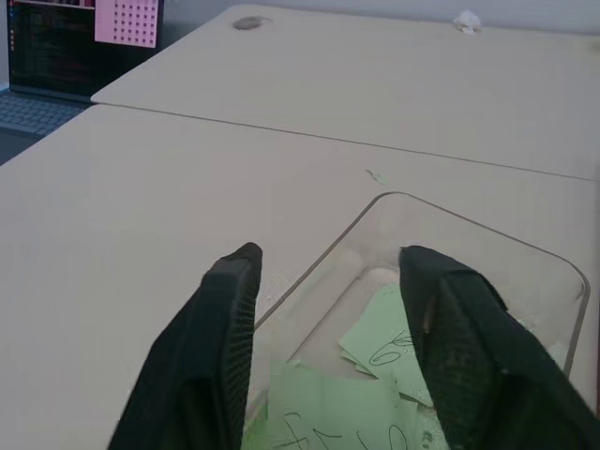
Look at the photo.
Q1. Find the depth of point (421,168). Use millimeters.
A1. 310 mm

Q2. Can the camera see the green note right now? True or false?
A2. true

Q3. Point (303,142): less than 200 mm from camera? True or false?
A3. false

